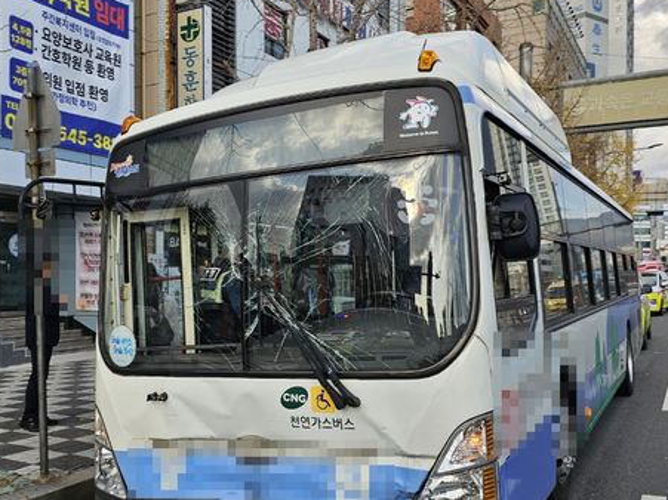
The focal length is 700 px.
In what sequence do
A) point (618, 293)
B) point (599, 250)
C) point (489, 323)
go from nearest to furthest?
point (489, 323) → point (599, 250) → point (618, 293)

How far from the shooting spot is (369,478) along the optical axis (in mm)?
3074

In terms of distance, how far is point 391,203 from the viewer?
10.9 ft

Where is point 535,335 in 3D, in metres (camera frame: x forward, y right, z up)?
(3.98, 1.13, -0.48)

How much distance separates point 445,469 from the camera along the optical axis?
9.83 ft

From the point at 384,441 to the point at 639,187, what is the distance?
5240 centimetres

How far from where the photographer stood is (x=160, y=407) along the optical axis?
138 inches

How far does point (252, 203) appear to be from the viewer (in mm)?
3566

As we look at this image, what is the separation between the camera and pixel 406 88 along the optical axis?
3.37m

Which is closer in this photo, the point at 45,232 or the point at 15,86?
the point at 45,232

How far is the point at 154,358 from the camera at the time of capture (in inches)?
144

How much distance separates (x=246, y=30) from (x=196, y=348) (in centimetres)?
1571

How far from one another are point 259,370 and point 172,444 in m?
0.62

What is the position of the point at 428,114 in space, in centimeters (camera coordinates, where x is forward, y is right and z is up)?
(330, 43, 62)

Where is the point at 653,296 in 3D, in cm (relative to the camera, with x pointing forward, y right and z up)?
(2691, 1193, -178)

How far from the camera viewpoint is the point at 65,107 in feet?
44.5

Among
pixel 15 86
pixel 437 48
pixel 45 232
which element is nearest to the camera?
pixel 437 48

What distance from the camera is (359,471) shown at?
3086 mm

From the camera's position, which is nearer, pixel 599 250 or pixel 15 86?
pixel 599 250

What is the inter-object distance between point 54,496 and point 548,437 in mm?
3401

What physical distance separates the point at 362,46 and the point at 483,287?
1969 mm

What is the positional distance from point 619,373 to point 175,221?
675cm

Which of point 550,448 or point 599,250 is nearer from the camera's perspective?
point 550,448
